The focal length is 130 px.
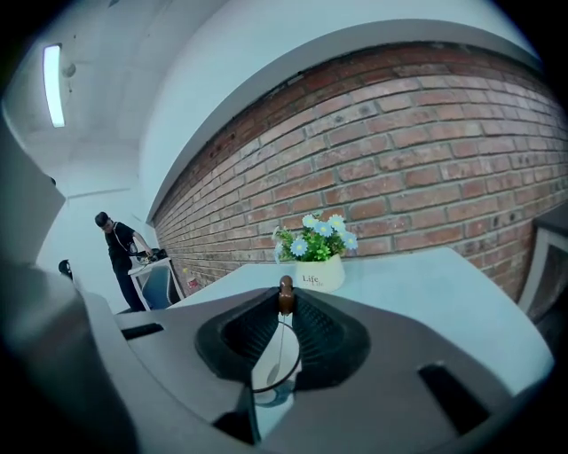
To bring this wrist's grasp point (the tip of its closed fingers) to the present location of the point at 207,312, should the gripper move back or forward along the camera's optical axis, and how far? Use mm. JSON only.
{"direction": "back", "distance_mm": 53}

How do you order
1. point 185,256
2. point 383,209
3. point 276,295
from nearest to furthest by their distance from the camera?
1. point 276,295
2. point 383,209
3. point 185,256

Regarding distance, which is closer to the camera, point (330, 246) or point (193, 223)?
point (330, 246)

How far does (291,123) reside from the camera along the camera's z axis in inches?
15.90

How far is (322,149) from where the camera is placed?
376mm

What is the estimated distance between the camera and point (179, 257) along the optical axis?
1.243m

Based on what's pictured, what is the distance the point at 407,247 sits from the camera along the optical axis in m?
0.302

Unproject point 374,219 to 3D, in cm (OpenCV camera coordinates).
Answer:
(25.8, -1.6, 34.3)

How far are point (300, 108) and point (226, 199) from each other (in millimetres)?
512

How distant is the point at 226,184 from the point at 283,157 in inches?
13.15

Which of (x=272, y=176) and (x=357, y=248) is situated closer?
(x=357, y=248)

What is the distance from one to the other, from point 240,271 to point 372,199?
1.854 feet

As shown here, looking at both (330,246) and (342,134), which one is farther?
(342,134)

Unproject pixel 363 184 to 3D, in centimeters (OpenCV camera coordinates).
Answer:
(22.5, -11.5, 34.0)

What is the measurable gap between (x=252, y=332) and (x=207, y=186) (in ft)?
2.729

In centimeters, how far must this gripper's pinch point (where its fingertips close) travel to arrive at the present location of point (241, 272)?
48.5

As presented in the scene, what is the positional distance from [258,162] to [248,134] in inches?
5.95

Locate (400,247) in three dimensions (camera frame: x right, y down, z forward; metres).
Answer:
(0.338, 0.066, 0.313)

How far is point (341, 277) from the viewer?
0.946 feet

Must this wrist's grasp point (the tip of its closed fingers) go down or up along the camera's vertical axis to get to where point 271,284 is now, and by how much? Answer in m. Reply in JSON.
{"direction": "down", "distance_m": 0.129}

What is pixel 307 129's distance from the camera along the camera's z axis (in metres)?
0.384

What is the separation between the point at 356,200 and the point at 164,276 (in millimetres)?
1048

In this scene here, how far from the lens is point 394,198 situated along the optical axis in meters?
0.304

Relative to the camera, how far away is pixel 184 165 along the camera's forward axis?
715 mm

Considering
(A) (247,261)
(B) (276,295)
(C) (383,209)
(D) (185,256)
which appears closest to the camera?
(B) (276,295)

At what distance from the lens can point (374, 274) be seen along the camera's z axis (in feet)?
0.938

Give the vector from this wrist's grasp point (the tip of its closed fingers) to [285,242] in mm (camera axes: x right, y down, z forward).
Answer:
(9, -12, 202)
